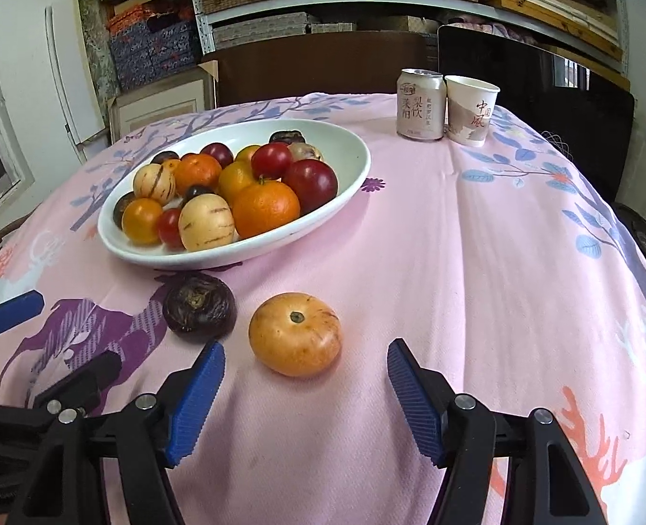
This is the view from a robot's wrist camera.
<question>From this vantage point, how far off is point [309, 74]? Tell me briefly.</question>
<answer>The camera is 36.7 inches from point [309, 74].</answer>
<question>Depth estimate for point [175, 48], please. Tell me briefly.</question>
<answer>I'd estimate 37.0 inches.</answer>
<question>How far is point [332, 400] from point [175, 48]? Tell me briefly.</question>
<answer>Around 58.7 inches.</answer>
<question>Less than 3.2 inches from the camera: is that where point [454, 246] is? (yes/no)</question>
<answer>no</answer>
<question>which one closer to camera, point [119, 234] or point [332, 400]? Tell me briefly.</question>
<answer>It looks like point [332, 400] is nearer.</answer>
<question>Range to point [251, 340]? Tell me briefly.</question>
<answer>About 5.1 inches from the camera.</answer>
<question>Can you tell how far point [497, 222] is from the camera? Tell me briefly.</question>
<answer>About 7.9 inches from the camera.</answer>
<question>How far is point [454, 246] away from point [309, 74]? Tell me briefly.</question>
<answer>Roughly 40.3 inches in a straight line.</answer>
